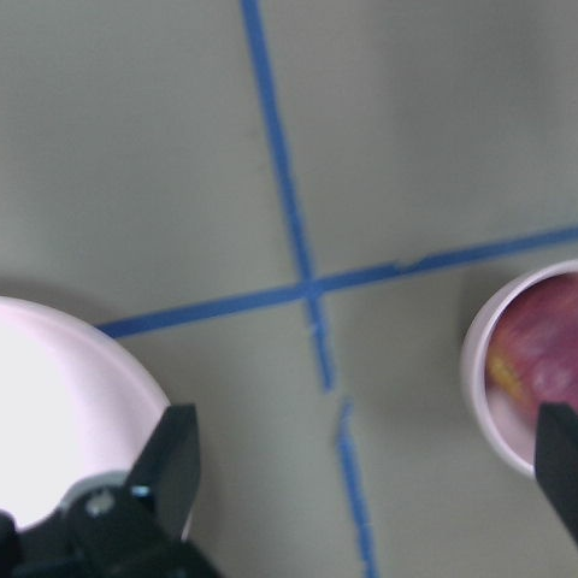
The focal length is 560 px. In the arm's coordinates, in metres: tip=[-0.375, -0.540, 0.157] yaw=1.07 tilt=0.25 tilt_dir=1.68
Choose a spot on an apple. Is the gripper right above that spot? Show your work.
Apple: at (562, 346)
Where the gripper would land: (294, 337)
Gap right in the image ≈ 0.127 m
Gap up in the image ≈ 0.000 m
Image right, in the arm's axes = (cos(yaw), sin(yaw)) = (cos(1.07), sin(1.07)) = (0.480, 0.877)
Image up, in the arm's axes = (-sin(yaw), cos(yaw)) = (-0.877, 0.480)
Move = gap right × image right + gap up × image up = 0.127 × (0.480, 0.877) + 0.000 × (-0.877, 0.480) = (0.061, 0.111) m
Target = tip + move = (-0.375, -0.540) + (0.061, 0.111) = (-0.314, -0.429) m
Distance to move = √(0.061² + 0.111²) = 0.127 m
Lined up (within 0.02 m)? 0.127 ≥ 0.02, so no
